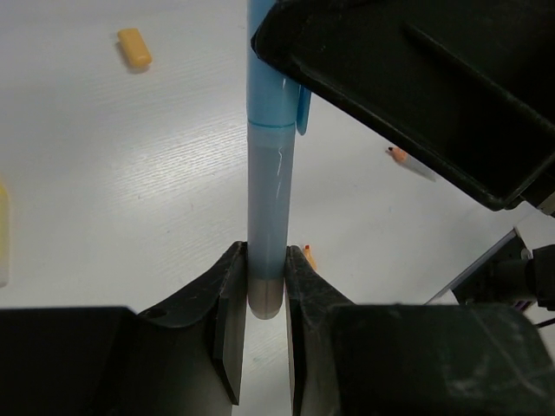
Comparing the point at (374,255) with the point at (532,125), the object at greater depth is the point at (374,255).
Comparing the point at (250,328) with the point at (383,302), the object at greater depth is the point at (383,302).
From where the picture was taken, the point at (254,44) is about 0.08 m away.
